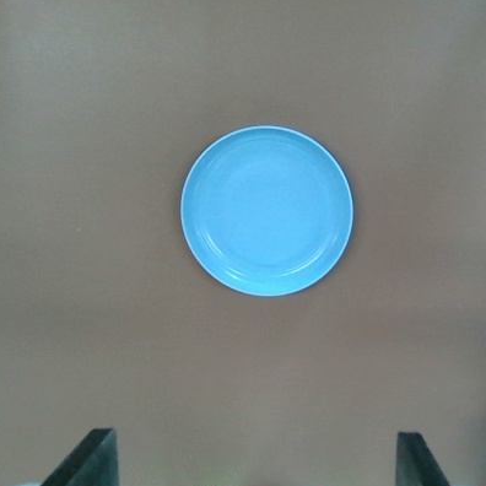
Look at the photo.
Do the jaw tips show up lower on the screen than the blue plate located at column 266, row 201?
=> yes
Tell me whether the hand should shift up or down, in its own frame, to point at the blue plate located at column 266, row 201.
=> up
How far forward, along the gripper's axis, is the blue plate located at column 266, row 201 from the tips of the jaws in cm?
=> 41.4
